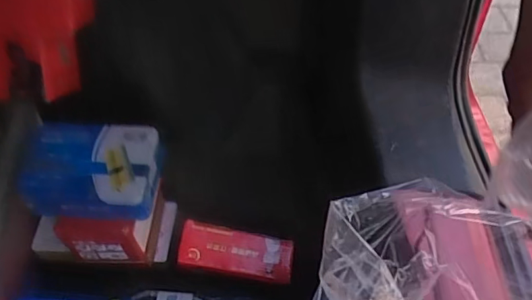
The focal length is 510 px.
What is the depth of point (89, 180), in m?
0.57
